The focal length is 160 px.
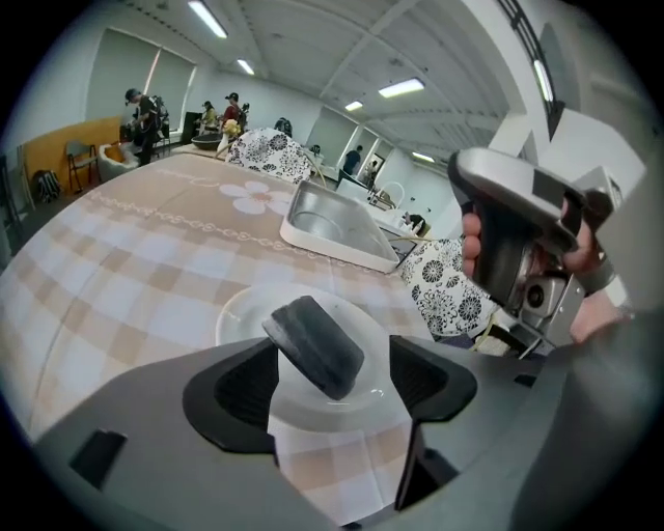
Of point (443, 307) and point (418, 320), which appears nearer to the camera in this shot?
point (418, 320)

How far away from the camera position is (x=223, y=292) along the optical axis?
5.05 inches

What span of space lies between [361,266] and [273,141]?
72.9 centimetres

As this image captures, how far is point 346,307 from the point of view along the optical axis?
0.17m

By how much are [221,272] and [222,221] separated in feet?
0.33

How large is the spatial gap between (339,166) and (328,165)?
1.402 ft

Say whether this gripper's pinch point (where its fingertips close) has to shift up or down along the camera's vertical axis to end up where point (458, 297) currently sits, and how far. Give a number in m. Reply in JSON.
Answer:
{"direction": "down", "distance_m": 0.066}

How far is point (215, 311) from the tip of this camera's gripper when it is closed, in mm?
112

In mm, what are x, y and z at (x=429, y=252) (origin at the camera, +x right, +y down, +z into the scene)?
(422, -51, 644)

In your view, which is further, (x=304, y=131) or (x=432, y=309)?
(x=304, y=131)

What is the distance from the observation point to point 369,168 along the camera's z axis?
530.5 centimetres

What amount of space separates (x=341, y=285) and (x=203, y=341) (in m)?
0.16

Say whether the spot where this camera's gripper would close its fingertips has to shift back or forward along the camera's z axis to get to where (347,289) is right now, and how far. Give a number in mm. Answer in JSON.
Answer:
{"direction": "forward", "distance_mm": 99}

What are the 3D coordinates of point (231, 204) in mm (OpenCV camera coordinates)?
(-178, -102, 233)

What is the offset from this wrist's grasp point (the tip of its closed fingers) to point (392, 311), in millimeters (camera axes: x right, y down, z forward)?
(76, 17, 107)

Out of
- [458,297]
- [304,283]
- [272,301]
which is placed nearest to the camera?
[272,301]

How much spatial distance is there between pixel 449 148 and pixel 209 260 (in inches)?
205.99

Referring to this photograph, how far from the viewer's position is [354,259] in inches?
9.89

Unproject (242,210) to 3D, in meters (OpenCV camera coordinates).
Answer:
(-0.158, -0.092, 0.237)

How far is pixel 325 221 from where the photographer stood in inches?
11.81

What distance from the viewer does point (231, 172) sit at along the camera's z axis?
0.33m

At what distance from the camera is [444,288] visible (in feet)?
1.72

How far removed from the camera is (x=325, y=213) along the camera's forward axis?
1.083 ft

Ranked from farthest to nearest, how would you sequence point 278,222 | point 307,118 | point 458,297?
point 307,118, point 458,297, point 278,222

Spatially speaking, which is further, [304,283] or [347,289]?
[347,289]

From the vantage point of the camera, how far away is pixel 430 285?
0.57m

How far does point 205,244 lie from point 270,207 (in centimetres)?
15.4
